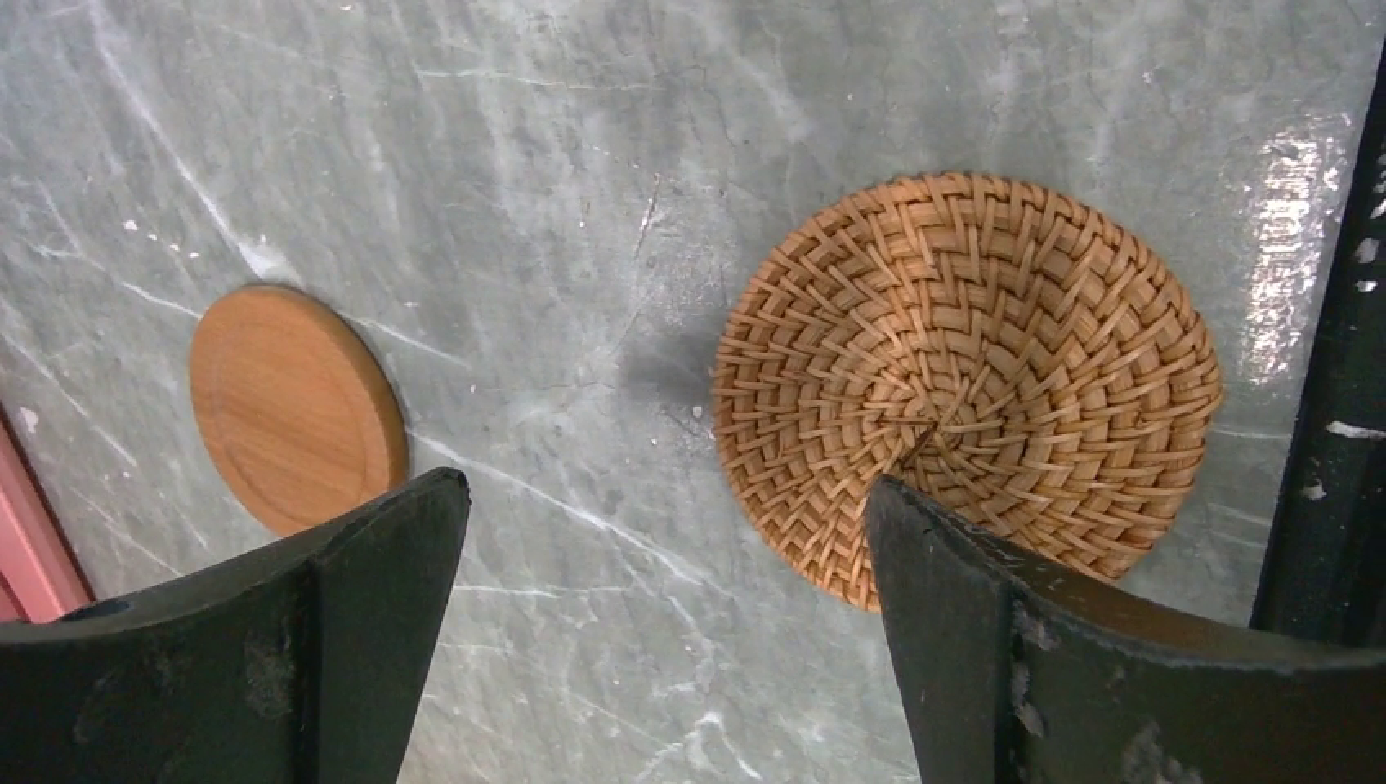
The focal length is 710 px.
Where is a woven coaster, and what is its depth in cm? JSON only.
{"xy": [965, 350], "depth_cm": 13.9}
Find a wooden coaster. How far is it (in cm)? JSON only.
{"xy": [296, 409], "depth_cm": 22.1}
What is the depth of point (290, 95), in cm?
19.2
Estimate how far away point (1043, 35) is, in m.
0.123
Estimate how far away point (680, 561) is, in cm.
18.9
